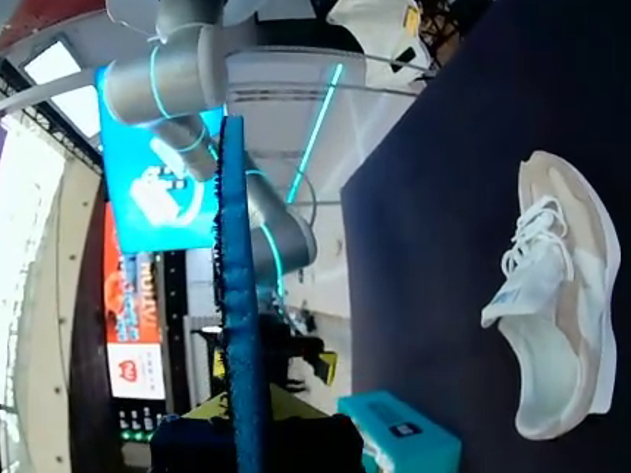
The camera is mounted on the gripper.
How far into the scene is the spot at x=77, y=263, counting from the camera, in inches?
177.7 inches
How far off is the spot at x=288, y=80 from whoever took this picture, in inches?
130.6 inches
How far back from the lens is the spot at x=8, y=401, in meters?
2.866 meters
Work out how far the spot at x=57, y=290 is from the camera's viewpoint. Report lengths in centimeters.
410.5 centimeters
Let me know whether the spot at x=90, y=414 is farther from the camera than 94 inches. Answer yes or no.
yes
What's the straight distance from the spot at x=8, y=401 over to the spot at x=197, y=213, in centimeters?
586.9 centimeters
